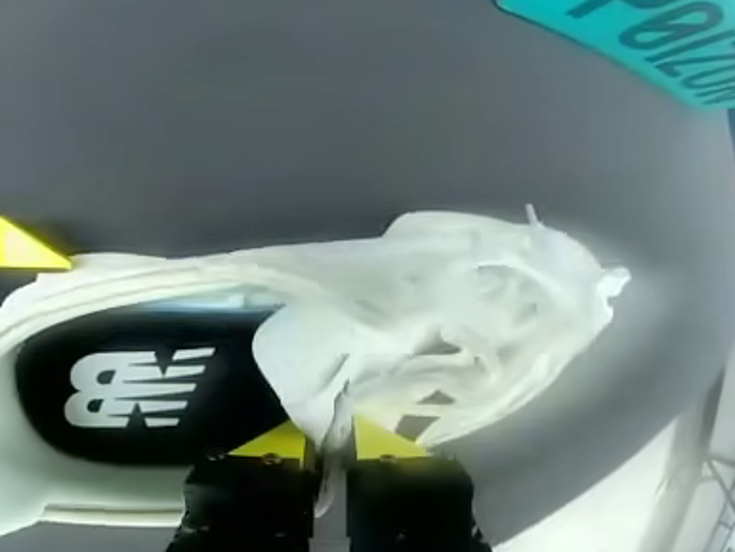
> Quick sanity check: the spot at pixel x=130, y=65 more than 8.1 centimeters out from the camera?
Yes
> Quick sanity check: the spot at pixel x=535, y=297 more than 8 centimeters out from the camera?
Yes
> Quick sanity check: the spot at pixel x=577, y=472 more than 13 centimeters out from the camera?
Yes
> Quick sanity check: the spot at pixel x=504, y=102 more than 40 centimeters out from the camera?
No
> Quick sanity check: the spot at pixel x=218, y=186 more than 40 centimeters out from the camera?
No
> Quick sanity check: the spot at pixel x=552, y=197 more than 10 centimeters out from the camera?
Yes
